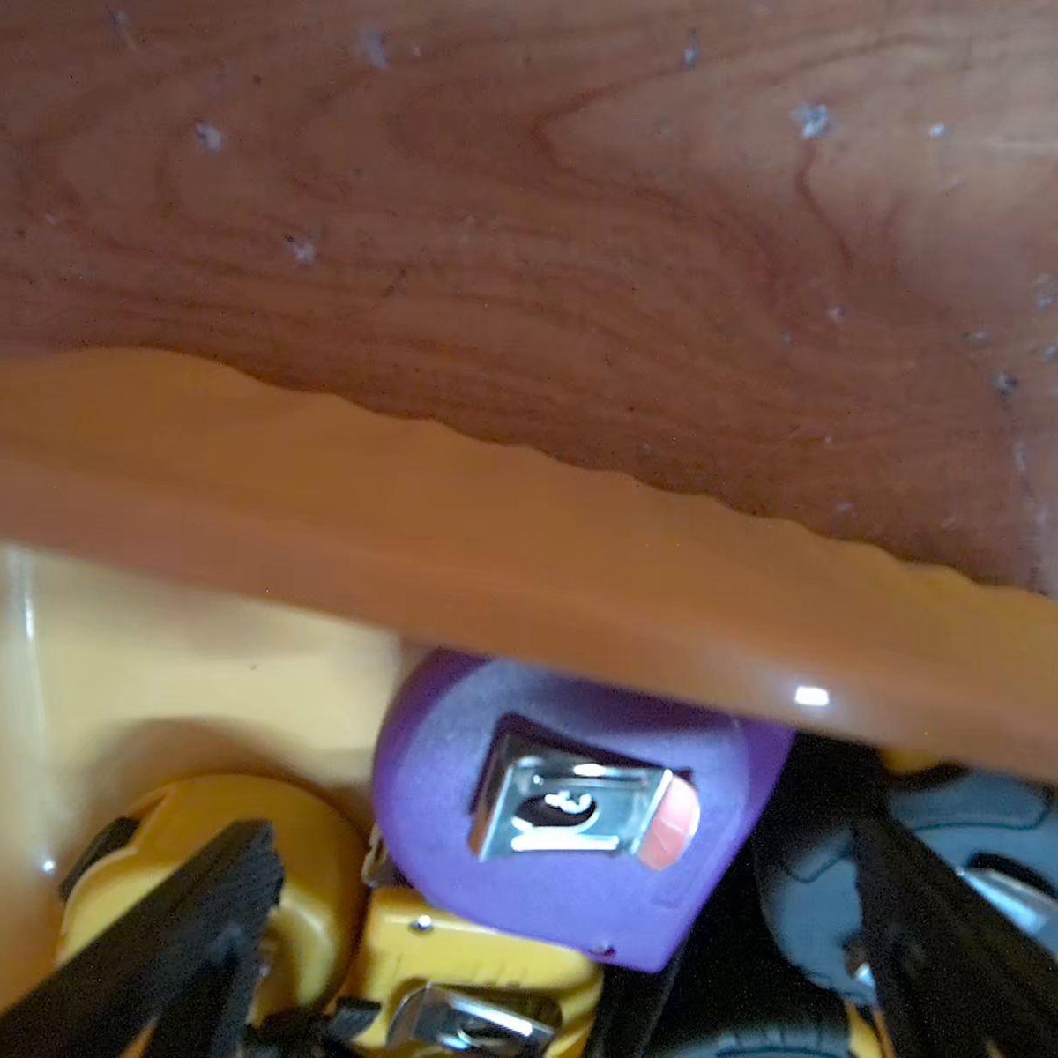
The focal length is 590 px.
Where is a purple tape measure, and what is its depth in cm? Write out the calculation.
Location: (532, 777)
Edge pixels: (375, 767), (735, 854)
Apparent size = sqrt((735 - 375)**2 + (854 - 767)**2) = 370 px
True size ~ 5.9 cm
Distance from the camera = focal length * true size / apparent size = 590 * 5.9 / 370 = 9.4 cm
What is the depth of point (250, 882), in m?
0.090
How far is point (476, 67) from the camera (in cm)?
8.5
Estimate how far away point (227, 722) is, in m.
0.124
